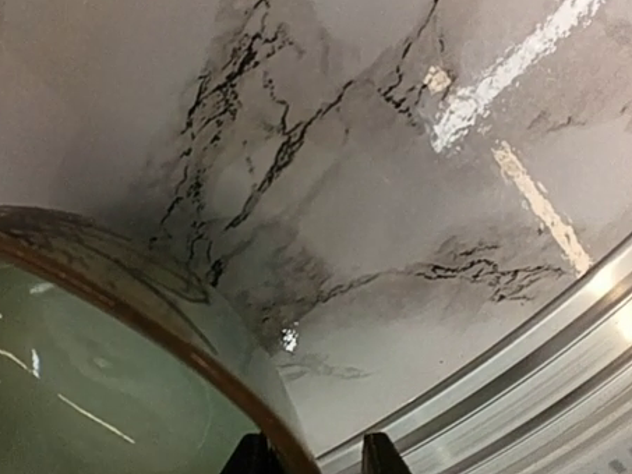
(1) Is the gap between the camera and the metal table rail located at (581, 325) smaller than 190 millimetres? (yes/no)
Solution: yes
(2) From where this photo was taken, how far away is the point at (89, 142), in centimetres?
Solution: Roughly 10.9 centimetres from the viewpoint.
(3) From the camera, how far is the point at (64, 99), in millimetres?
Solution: I'd estimate 104 millimetres.
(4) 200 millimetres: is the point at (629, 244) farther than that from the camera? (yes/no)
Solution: no
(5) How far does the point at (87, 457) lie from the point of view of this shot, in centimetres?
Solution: The point at (87, 457) sits about 12.5 centimetres away.
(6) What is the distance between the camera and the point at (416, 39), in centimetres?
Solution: It's 9.5 centimetres away.
